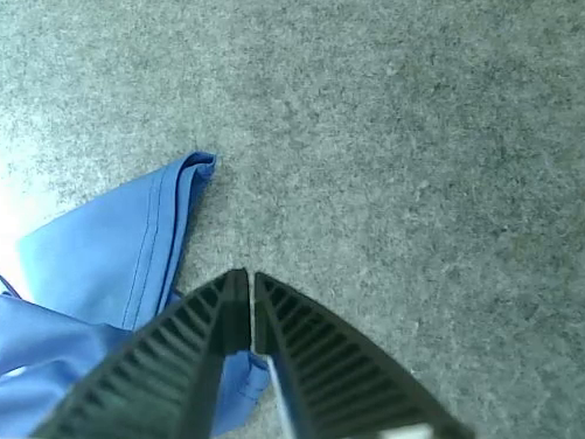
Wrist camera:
<question>Checking: how far is the crumpled blue shirt at (105, 266) from my camera right now? A rough figure will do. Reply in plain English.</question>
<answer>It's 305 millimeters away.</answer>
<question>How far is the crumpled blue shirt at (105, 266) to point (355, 369)? A rough figure will do. Reply in plain English.</question>
<answer>~239 millimeters</answer>
<question>the depth at point (355, 369)? A rough figure will do. Reply in plain English.</question>
<answer>Around 98 millimeters.</answer>
<question>Not the pixel distance, the real one: how far is point (527, 150) from point (62, 131)? A rough figure will do. Reply in plain English.</question>
<answer>Around 274 millimeters, point to point.</answer>
<question>distance from point (148, 85) to point (245, 65)? A rough figure will do. Reply in plain English.</question>
<answer>I'd say 62 millimeters.</answer>
<question>Give the 3D distance separating point (582, 186) and point (464, 241). A rough figure will do. Reply in plain English.</question>
<answer>About 68 millimeters apart.</answer>
<question>How far is point (582, 186) from where the picture was taken? A rough figure will do. Reply in plain English.</question>
<answer>Its depth is about 287 millimeters.</answer>
